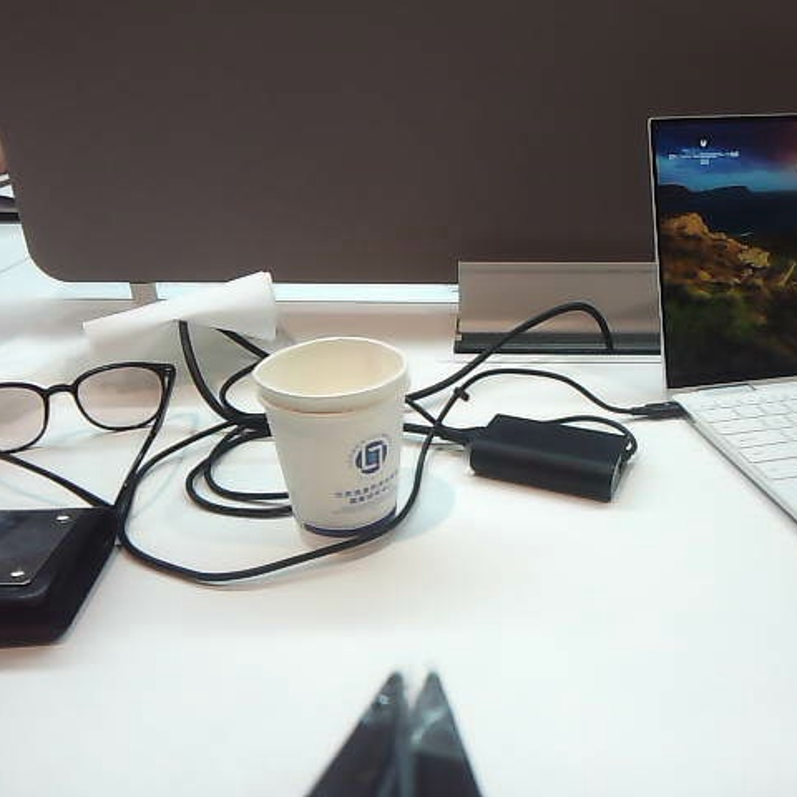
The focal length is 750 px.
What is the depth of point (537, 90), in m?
0.66
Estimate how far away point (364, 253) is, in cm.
72.8
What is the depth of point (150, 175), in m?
0.70
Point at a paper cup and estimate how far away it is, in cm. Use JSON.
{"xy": [326, 382], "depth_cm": 39.9}
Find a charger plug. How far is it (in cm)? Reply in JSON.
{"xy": [547, 455], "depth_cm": 44.6}
